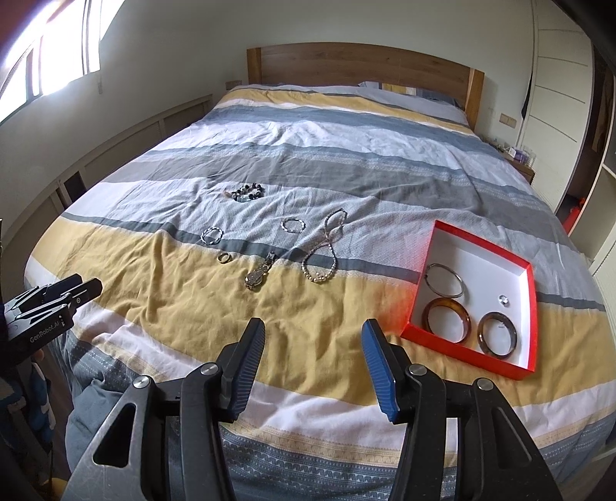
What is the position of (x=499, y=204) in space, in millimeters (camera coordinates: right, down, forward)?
(491, -154, 471)

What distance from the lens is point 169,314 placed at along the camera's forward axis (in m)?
0.27

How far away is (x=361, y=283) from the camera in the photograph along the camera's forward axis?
31.4cm

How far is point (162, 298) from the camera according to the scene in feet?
0.94

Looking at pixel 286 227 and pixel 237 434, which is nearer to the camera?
pixel 237 434

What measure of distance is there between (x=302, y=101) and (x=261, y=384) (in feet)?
4.80

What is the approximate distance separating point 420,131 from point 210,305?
3.565 feet

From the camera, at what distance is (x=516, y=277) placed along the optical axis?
1.021ft

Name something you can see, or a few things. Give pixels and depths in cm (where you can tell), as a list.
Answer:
- small ring (225,258)
- pearl necklace (321,254)
- watch (258,275): 32.4 cm
- beaded bracelet (246,192)
- red box (530,293)
- wooden headboard (361,63): 125.6 cm

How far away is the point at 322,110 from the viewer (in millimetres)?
1062

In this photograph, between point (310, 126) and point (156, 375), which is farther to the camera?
point (310, 126)

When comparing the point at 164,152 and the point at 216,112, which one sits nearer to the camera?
the point at 164,152

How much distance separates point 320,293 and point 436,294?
0.542ft

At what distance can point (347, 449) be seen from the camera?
0.17 m

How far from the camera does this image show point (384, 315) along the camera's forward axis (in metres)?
0.28

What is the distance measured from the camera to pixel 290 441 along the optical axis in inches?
6.87

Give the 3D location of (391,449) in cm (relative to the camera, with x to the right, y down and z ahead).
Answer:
(7.5, 18.1, 16.8)

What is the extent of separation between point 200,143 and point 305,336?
0.84 meters
